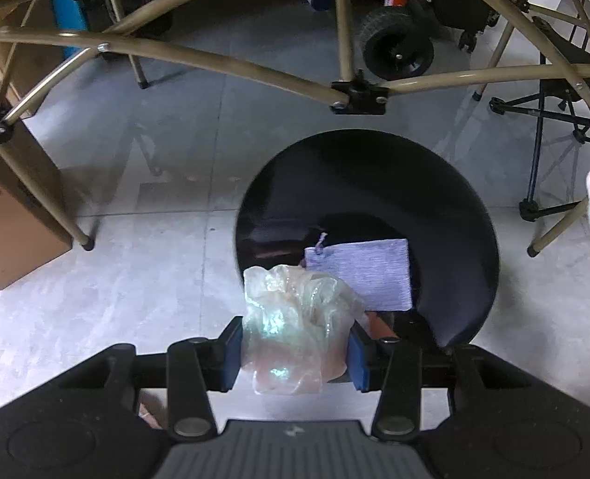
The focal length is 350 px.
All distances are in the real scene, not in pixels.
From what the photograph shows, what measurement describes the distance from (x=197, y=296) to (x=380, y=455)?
0.50 metres

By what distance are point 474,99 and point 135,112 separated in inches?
32.26

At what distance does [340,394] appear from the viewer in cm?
46.0

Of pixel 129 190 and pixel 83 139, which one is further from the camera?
pixel 83 139

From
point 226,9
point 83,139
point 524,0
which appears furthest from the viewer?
point 226,9

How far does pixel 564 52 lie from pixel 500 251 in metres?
0.43

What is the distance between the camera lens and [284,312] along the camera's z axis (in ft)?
0.43

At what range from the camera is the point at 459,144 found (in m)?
0.67

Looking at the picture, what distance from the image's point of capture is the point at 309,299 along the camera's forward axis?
133 millimetres

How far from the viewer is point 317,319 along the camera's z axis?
5.09 inches

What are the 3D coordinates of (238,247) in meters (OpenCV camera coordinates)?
(-0.042, 0.006, 0.255)

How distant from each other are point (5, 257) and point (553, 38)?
112.6 cm

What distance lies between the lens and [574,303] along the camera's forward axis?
0.52 m

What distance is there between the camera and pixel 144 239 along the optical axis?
1.831ft

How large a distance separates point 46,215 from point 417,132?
2.390 feet

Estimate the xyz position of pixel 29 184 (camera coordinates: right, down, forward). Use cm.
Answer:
(-35.6, -7.3, 36.1)

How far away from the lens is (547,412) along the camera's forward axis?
0.172 feet

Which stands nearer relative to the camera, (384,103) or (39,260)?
(384,103)

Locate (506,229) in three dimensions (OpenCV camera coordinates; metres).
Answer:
(0.410, -0.019, 0.584)

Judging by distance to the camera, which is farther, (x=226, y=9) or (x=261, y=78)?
(x=226, y=9)

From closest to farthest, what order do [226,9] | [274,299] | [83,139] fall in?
[274,299], [83,139], [226,9]

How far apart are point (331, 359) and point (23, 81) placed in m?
0.98

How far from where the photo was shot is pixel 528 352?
480 mm
